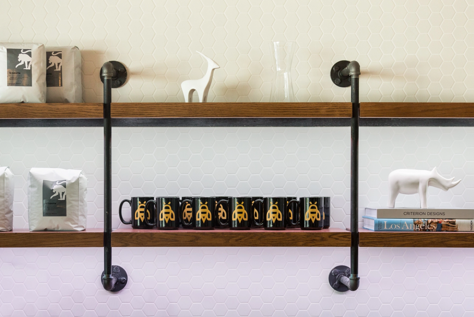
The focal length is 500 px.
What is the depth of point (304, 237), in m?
1.506
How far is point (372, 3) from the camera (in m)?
1.769
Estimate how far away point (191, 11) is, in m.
1.764
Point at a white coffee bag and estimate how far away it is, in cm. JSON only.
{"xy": [57, 199], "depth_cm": 150.6}
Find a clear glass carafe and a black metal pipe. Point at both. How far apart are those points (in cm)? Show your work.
Clear glass carafe: at (282, 71), depth ≈ 166.6 cm
Black metal pipe: at (353, 270), depth ≈ 153.8 cm
Gap across the image ≈ 66.9 cm
Depth gap = 166.6 − 153.8 = 12.8 cm
Total distance = √(gap across the image² + depth gap²) = √(66.9² + 12.8²) = 68.1 cm
